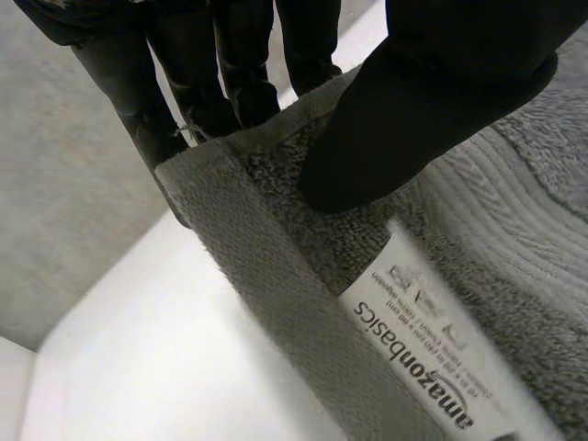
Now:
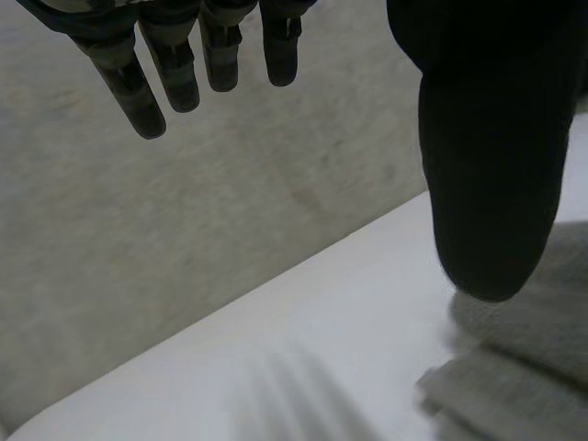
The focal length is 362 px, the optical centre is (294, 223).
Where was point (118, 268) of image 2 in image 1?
[80, 155]
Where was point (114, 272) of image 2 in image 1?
[77, 161]
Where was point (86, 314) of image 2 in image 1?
[65, 214]
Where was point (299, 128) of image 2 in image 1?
out of view
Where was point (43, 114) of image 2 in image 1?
out of view
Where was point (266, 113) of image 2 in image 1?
out of view
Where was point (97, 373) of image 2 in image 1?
[102, 270]
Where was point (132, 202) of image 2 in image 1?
[65, 73]
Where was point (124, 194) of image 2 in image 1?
[51, 64]
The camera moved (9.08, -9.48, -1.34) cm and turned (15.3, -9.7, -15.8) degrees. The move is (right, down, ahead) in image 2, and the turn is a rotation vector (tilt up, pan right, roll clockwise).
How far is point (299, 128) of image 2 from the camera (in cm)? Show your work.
In image 1: out of view, so can't triangulate
Depth by eye: about 65.7 cm
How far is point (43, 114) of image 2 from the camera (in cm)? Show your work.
In image 1: out of view, so can't triangulate
Depth by eye: about 53.7 cm
